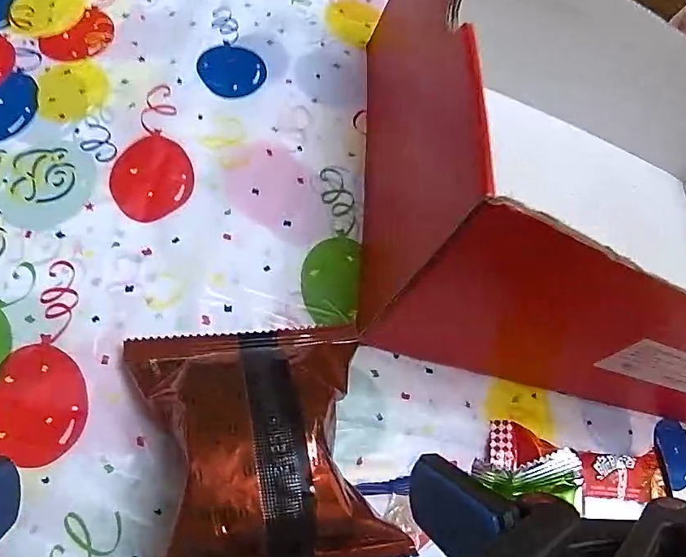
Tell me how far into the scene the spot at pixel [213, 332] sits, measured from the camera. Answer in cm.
The camera is 24.1 centimetres from the spot at pixel [213, 332].

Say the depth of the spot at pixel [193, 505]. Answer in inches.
I'd estimate 6.6 inches.

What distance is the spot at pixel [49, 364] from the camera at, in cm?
21.2 centimetres or so.

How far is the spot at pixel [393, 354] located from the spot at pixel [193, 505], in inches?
It's about 4.9 inches.

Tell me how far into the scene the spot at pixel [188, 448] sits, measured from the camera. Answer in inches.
That's 6.9 inches.

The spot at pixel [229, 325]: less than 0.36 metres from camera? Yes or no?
yes

